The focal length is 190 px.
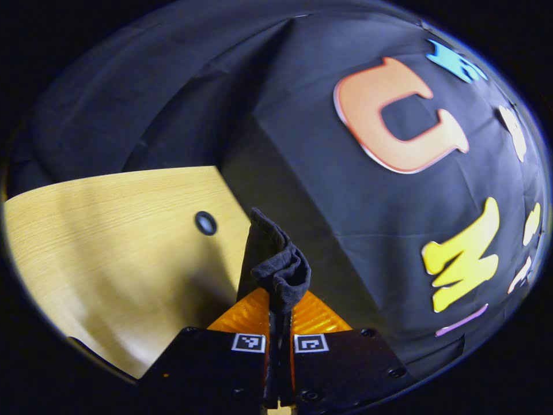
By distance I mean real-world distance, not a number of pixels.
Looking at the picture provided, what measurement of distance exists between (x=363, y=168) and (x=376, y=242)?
18.9cm

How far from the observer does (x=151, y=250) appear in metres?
0.21

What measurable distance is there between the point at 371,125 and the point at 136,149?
63.8 cm

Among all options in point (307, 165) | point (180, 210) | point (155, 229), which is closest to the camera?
point (155, 229)

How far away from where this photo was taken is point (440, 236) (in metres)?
0.31

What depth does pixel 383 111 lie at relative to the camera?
11.71 inches

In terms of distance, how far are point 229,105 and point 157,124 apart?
221 millimetres

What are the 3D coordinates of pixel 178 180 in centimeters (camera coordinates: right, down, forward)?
(-20.7, -6.6, 34.8)

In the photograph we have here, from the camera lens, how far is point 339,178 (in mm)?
363

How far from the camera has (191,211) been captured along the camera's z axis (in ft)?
1.09

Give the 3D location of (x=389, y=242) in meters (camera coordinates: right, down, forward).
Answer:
(0.255, 0.089, 0.356)

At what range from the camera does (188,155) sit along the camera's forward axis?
19.36 inches

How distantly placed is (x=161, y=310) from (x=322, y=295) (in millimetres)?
420

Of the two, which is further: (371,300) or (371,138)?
(371,300)

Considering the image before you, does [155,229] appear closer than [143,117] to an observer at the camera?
Yes

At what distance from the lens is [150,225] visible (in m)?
0.24

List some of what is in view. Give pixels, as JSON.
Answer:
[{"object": "bunched cuffs", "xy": [277, 268]}, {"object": "table", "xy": [108, 242]}]

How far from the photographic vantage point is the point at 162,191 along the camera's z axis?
293mm
